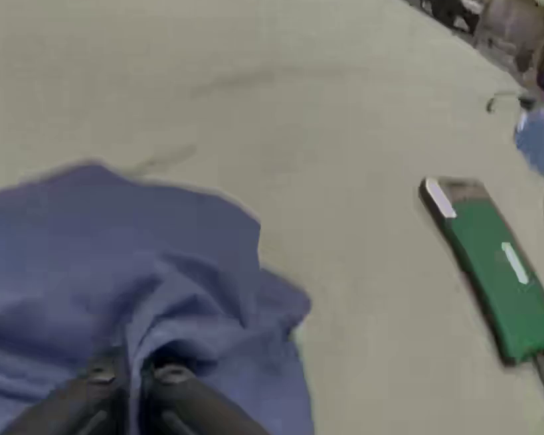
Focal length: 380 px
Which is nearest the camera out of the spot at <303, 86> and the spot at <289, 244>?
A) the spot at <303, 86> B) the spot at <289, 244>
B) the spot at <289, 244>

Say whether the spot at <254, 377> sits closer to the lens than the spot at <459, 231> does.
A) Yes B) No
A) Yes

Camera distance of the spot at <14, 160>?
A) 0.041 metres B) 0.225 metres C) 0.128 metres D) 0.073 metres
B) 0.225 metres

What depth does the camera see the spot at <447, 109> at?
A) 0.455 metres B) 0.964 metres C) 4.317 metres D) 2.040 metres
A) 0.455 metres

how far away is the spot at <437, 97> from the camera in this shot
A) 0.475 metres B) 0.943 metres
A) 0.475 metres

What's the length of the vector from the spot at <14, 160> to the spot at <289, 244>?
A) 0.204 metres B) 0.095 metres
A) 0.204 metres

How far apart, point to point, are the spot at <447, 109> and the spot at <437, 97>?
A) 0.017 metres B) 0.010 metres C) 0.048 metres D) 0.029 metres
D) 0.029 metres

